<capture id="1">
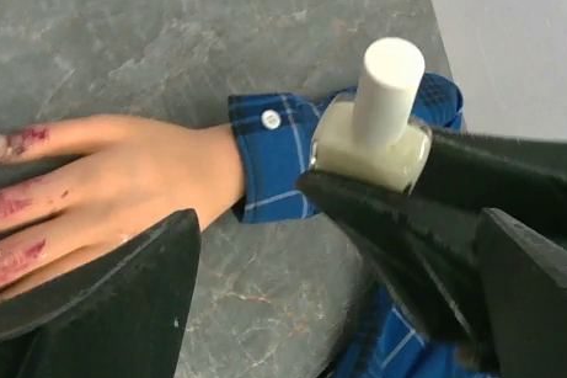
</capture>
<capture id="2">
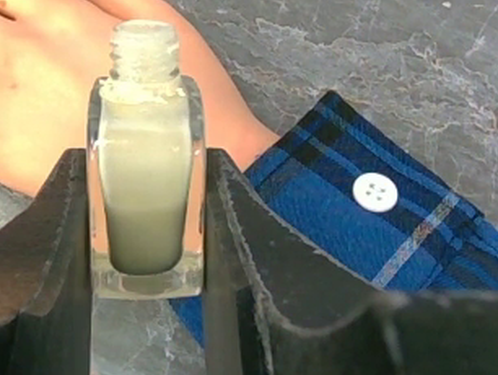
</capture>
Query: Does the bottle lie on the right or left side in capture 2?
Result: left
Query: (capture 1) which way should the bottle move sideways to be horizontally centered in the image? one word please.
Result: left
